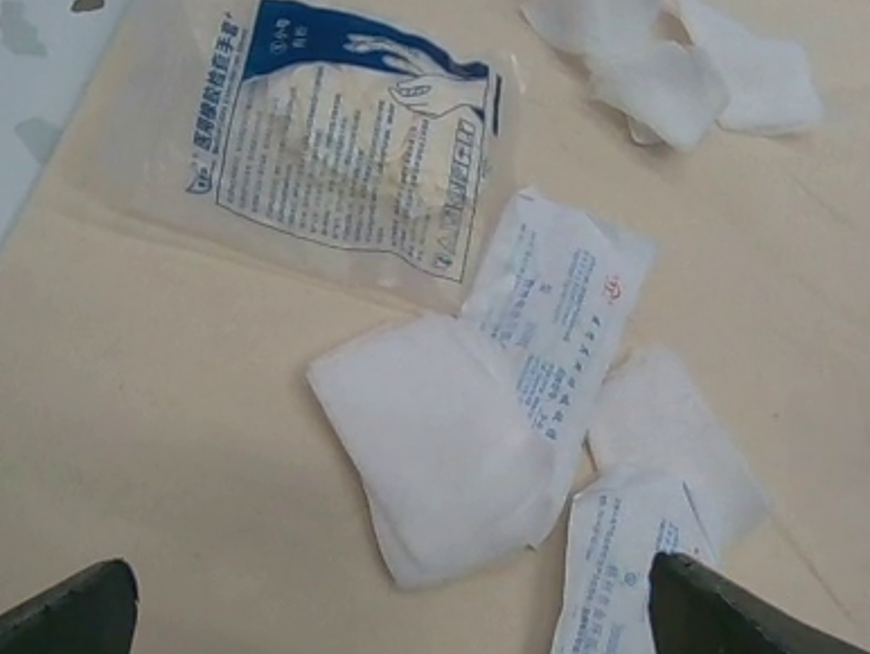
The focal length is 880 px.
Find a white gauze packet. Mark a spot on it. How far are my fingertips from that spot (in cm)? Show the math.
Where the fingertips would meet: at (392, 570), depth ≈ 14.8 cm
White gauze packet: at (303, 134), depth ≈ 25.9 cm
Ahead = object depth - fingertip depth = 25.9 - 14.8 = 11.1 cm
Right of the fingertips ≈ -3.2 cm
Down from the fingertips ≈ -11.0 cm
Distance = √(ahead² + right² + down²) = √(11.1² + (-3.2)² + (-11.0)²) = 16.0 cm
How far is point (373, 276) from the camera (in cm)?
26.0
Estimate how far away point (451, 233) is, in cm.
27.1
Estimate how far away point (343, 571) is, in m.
0.231
